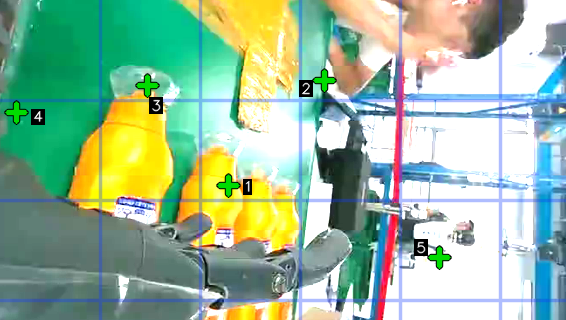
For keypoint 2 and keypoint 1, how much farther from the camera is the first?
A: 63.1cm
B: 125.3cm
A
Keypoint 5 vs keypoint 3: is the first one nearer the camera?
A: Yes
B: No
B
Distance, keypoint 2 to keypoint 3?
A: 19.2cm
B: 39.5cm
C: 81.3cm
C
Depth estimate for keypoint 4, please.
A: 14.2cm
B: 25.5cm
B
